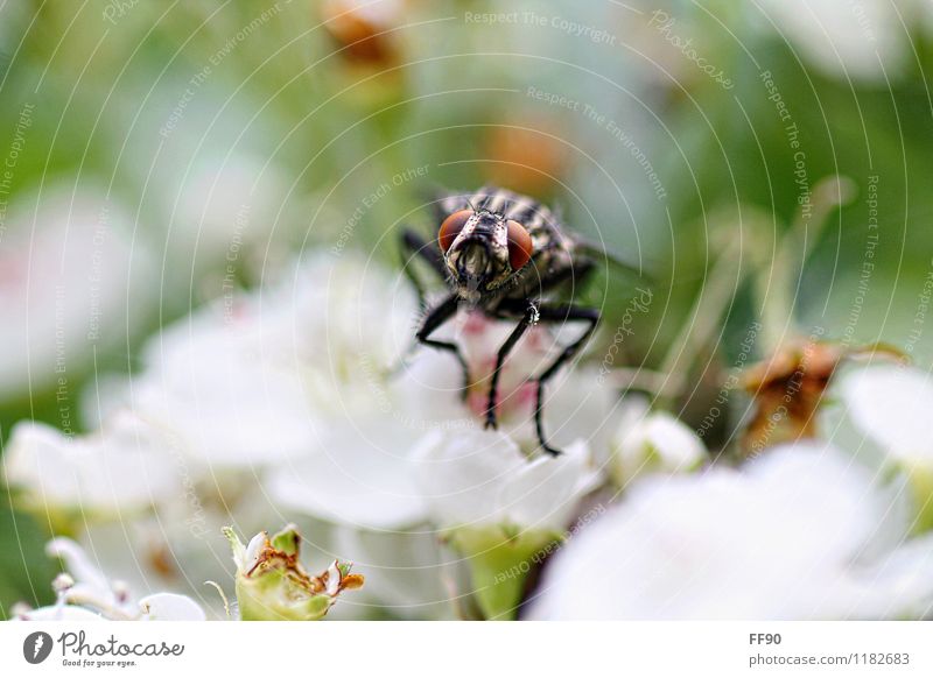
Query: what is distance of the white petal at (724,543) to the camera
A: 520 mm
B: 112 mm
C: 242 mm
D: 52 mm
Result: D
